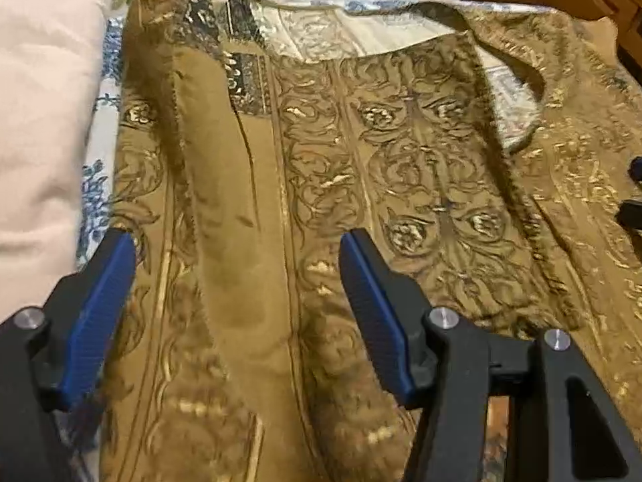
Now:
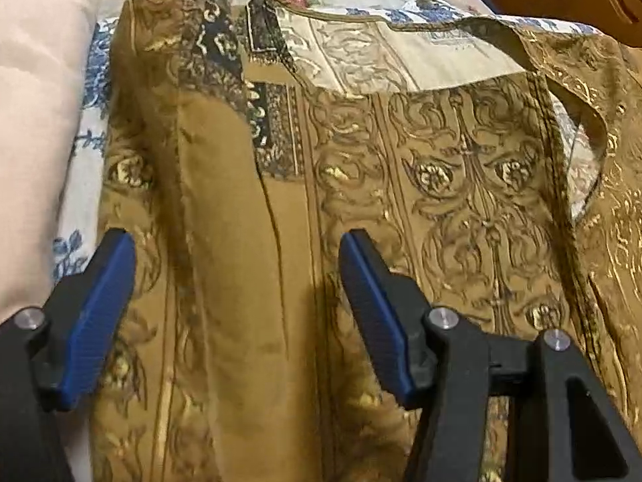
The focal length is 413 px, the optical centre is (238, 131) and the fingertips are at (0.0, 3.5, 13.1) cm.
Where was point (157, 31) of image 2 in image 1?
[157, 10]
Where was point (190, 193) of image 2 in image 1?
[182, 112]
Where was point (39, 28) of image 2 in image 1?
[68, 19]
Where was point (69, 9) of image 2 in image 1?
[90, 6]
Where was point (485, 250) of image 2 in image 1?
[424, 167]
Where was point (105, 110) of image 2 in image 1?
[119, 79]
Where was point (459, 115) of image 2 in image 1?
[400, 71]
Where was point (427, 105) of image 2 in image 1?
[373, 65]
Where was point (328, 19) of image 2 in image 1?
[294, 9]
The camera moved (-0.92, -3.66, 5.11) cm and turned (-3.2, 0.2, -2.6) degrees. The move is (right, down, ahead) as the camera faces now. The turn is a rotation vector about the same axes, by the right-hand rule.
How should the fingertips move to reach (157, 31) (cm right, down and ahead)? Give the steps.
Same point in image 1: (157, 10)
Lens distortion: too large to triangulate
Depth by eye ≈ 13.7 cm
Right of the camera = (x − centre x) × depth ÷ focal length = (157 − 238) × 13.7 ÷ 413 = -2.7 cm
Down from the camera = (y − centre y) × depth ÷ focal length = (31 − 131) × 13.7 ÷ 413 = -3.3 cm
Offset = (right, down, depth) − fingertips = (-2.7, -3.3, 13.7) − (0.0, 3.5, 13.1) = (-2.7, -6.8, 0.6) cm
Is that point where the fingertips would close? no
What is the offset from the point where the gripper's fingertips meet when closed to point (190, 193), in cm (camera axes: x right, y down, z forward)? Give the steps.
Same point in image 1: (182, 112)
Lens distortion: small
Without the rotation = (182, 112) rotated by (3.2, -0.2, 2.6) degrees = (182, 86)
Parallax in y = 86 − 193 = -107 px
Pixels from centre = 86 − 131 = -45 px
Depth = (focal length × move down − pixels from centre × move ahead) ÷ parallax = (413 × (-3.66) − (-45) × 5.11) ÷ (-107) = (-1511.58 − (-229.95)) ÷ (-107) = -1281.63 ÷ (-107) = 12.0 cm
Right of the camera = (x − centre x) × depth ÷ focal length = (190 − 238) × 12.0 ÷ 413 = -1.4 cm
Down from the camera = (y − centre y) × depth ÷ focal length = (193 − 131) × 12.0 ÷ 413 = 1.8 cm
Offset = (right, down, depth) − fingertips = (-1.4, 1.8, 12.0) − (0.0, 3.5, 13.1) = (-1.4, -1.7, -1.1) cm
Is that point where the fingertips would close? no
